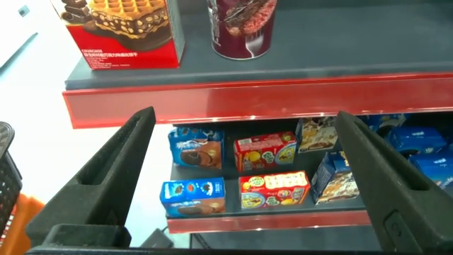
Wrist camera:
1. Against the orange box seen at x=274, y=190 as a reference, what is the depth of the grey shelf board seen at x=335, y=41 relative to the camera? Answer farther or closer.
closer
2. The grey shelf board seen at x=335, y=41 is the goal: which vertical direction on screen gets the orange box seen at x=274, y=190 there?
up
